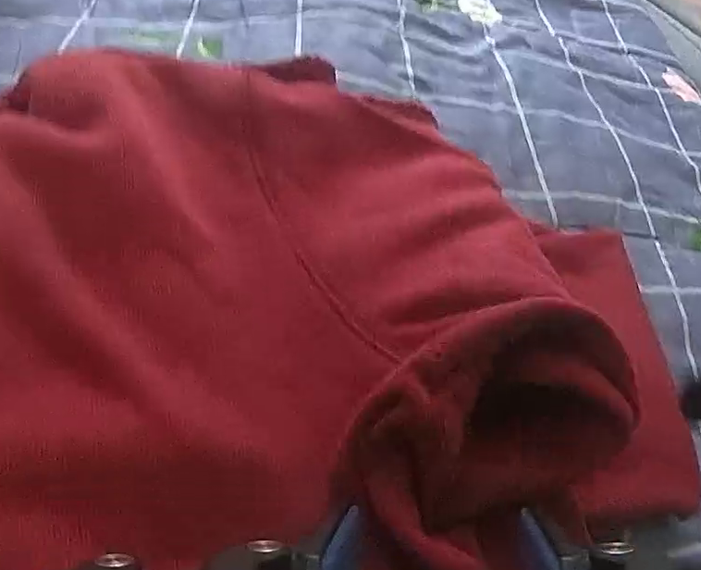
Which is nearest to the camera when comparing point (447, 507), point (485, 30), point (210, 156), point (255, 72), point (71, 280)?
point (447, 507)

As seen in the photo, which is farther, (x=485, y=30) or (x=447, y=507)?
(x=485, y=30)

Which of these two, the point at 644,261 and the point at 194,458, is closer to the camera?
the point at 194,458

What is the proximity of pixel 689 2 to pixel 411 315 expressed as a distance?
82.0 cm

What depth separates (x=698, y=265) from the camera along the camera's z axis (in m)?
0.350

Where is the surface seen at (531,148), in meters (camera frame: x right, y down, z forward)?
(0.098, -0.076, 0.368)

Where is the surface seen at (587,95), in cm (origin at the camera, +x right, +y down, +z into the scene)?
(15.3, -12.9, 43.0)

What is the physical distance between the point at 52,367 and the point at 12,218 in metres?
0.053

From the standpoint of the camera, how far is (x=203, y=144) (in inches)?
9.41

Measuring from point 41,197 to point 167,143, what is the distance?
49 millimetres

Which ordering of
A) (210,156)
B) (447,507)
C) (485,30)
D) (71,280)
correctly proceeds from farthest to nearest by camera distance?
1. (485,30)
2. (210,156)
3. (71,280)
4. (447,507)

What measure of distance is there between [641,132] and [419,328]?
0.979 feet

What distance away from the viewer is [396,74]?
1.240 ft

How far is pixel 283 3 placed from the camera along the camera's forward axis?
15.93 inches

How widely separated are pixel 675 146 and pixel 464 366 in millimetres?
338

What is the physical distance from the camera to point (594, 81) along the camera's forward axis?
0.449 m

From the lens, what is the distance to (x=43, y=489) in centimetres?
15.1

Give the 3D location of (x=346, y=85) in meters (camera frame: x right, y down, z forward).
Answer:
(-0.004, -0.105, 0.356)

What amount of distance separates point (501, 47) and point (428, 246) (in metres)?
0.262

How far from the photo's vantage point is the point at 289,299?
0.681 feet

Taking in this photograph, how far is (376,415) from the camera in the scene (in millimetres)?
162

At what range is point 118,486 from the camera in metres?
0.159

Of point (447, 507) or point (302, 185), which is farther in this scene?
point (302, 185)
